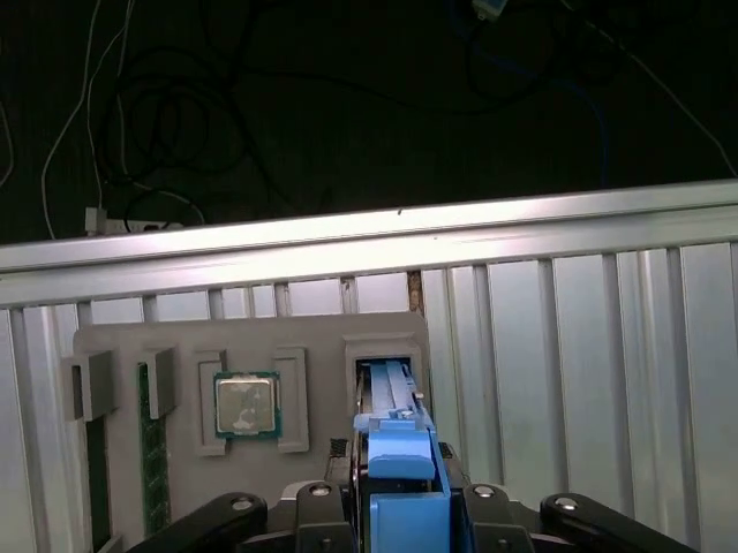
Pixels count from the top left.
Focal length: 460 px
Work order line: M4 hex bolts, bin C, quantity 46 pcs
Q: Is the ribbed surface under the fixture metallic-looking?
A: Yes, it looks like bare silvery metal.
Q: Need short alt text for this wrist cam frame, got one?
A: Gripper over a grey parts fixture
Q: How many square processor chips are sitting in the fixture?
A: There is one.
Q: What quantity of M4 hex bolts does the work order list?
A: 46 pcs
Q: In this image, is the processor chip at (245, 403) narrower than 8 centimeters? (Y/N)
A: Y
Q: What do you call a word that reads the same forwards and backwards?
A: It's called a palindrome.
